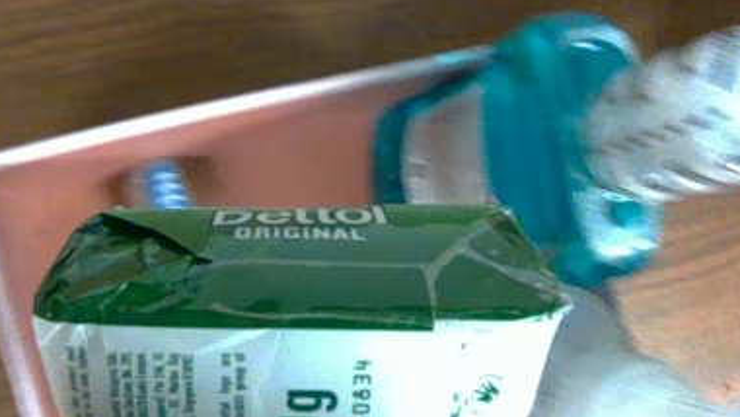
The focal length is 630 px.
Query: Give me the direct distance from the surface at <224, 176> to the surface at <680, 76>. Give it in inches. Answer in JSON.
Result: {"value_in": 7.1}
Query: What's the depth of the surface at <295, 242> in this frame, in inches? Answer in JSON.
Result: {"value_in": 2.7}
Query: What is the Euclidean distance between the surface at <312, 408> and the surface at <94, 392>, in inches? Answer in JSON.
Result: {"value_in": 0.9}
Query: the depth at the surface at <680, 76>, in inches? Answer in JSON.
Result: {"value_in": 5.8}
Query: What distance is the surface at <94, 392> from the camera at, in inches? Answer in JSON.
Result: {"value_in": 2.3}
